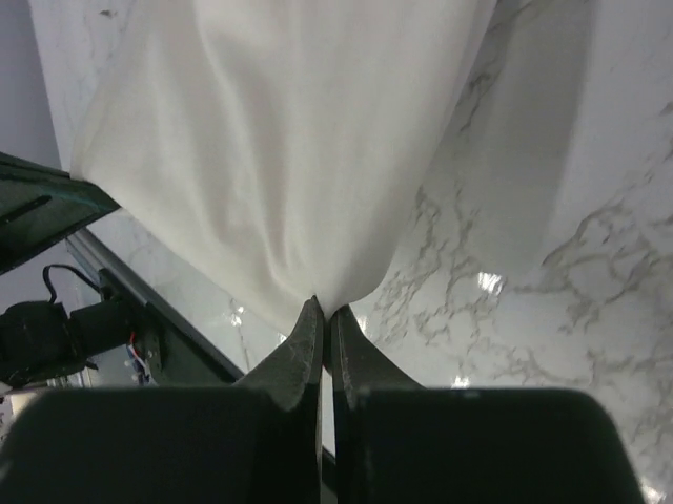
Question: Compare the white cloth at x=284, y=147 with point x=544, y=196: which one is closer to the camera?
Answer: point x=544, y=196

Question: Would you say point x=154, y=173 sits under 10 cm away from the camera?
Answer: Nope

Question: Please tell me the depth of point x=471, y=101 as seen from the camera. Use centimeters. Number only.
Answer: 16.0

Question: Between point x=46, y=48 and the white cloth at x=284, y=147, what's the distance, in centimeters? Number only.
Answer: 54.2

